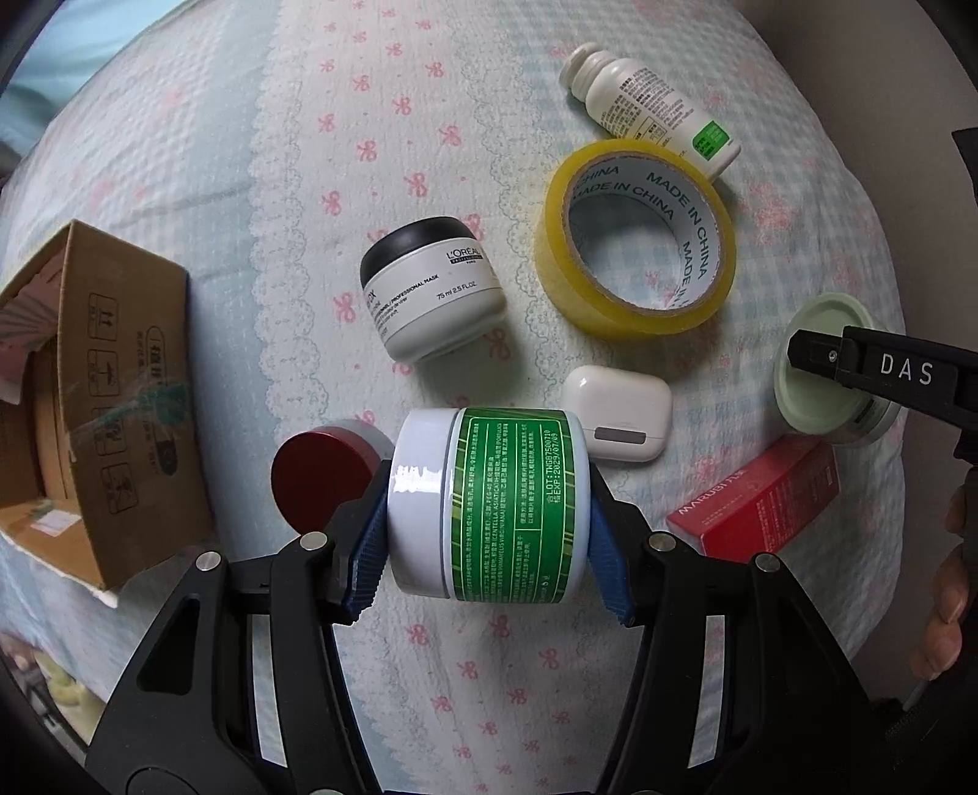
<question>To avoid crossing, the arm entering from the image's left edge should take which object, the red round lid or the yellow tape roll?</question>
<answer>The red round lid.</answer>
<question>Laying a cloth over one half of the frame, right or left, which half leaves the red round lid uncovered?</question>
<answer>Right.</answer>
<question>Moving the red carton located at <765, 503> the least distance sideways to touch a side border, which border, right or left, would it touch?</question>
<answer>Right.</answer>
